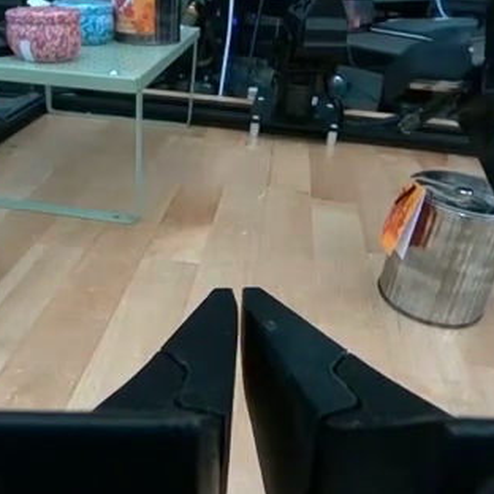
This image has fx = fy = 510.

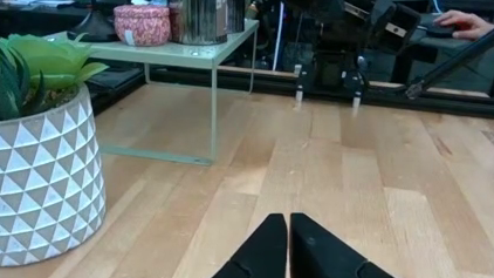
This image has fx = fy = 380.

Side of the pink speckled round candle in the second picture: left.
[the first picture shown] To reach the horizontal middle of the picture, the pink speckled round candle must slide right.
